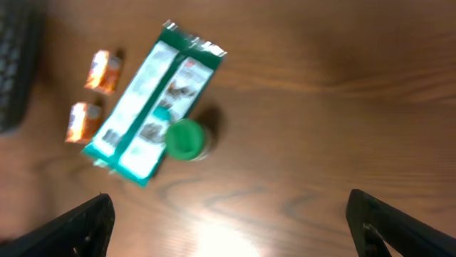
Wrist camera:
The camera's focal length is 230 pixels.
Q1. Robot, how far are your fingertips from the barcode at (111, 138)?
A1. approx. 40.7 cm

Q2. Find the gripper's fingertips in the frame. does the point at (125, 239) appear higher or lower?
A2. lower

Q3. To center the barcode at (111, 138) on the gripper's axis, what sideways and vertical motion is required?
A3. left 22.0 cm; down 12.9 cm

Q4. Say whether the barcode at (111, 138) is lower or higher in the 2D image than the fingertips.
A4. higher

